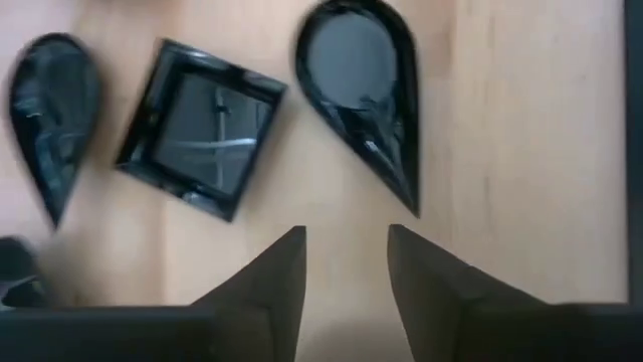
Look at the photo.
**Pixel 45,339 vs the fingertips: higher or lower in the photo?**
In the photo, pixel 45,339 appears lower than the fingertips.

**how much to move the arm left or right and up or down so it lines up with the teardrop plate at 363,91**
Move the gripper 0.7 centimetres right and 4.4 centimetres up.

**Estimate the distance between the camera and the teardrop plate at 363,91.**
That's 13.1 centimetres.

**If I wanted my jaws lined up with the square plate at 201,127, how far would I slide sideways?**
6.4 centimetres left.

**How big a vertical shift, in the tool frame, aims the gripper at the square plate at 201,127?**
It's 2.7 centimetres up.

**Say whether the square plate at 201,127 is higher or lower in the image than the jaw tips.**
The square plate at 201,127 is higher in the image.

